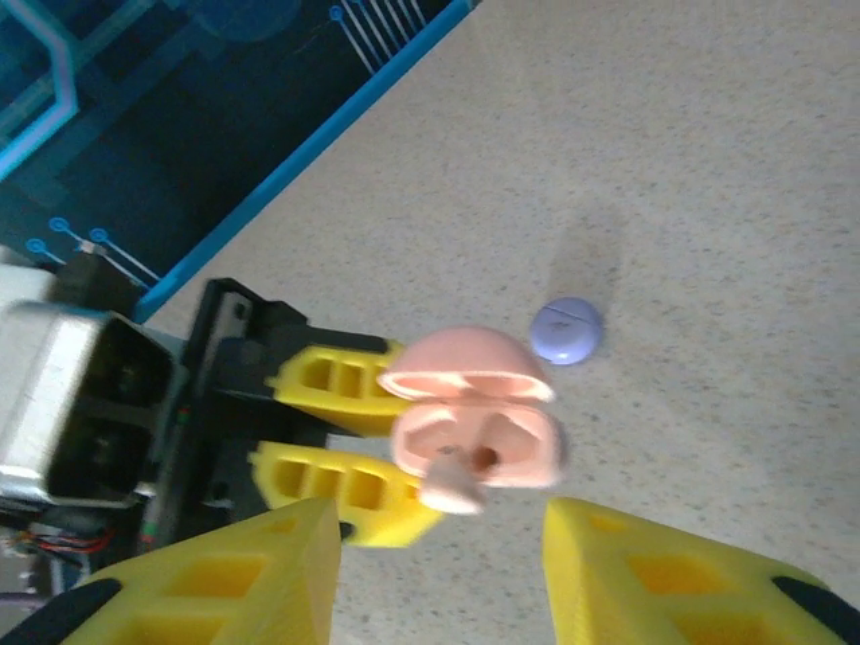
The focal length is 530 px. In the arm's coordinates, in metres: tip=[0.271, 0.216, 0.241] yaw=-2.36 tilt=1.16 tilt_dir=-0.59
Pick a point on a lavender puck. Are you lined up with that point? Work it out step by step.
Lavender puck: at (566, 331)
Where the gripper would land, going straight down: below the picture
Offset right in the picture: about 0.000 m
Offset up in the picture: about 0.185 m
Picture right, in the arm's axes = (cos(yaw), sin(yaw)) = (cos(-2.36), sin(-2.36)) = (-0.710, -0.704)
Picture up, in the arm's axes = (-sin(yaw), cos(yaw)) = (0.704, -0.710)
Move = offset right * picture right + offset up * picture up = 0.000 * (-0.710, -0.704) + 0.185 * (0.704, -0.710) = (0.130, -0.131) m
New position = tip + move = (0.271, 0.216) + (0.130, -0.131) = (0.401, 0.085) m
Length of the move = sqrt(0.130^2 + (-0.131)^2) = 0.185 m
Lined up (within 0.02 m)? 0.185 >= 0.02, so no
